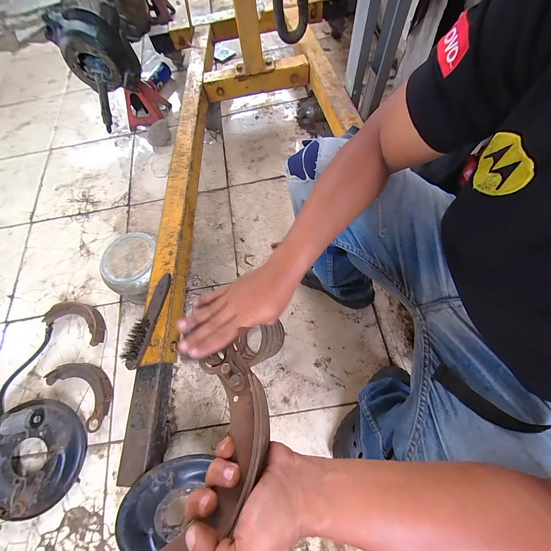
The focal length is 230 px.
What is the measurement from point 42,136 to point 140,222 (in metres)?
0.695

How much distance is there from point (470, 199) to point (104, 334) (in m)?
0.954

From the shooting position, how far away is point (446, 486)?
7.59 inches

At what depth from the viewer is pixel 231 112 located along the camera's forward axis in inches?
41.13

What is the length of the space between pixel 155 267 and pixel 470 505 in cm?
68.3

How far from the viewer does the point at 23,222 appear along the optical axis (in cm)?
90.1

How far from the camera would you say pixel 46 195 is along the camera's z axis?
950mm

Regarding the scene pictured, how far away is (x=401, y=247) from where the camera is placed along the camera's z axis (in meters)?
0.363

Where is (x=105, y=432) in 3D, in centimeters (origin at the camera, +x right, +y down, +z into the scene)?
(-46.8, 43.2, 64.5)

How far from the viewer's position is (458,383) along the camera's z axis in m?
0.287

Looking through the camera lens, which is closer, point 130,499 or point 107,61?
point 130,499

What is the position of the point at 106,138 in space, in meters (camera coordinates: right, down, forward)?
(-0.741, -0.602, 1.027)

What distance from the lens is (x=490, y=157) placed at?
0.214 metres

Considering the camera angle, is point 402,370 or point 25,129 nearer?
point 402,370

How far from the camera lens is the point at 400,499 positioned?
188 mm

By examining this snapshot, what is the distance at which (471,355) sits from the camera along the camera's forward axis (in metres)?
0.311

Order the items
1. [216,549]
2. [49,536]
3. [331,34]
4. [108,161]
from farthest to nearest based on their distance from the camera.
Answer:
[331,34], [108,161], [49,536], [216,549]

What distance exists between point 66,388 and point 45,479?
213 millimetres

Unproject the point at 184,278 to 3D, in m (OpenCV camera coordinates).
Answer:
(-0.261, 0.009, 0.670)

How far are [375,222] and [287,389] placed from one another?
51.0 cm

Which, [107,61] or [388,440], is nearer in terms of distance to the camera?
[388,440]

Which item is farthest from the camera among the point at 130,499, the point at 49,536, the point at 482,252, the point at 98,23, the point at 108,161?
the point at 108,161

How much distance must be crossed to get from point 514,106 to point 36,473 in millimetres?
1117
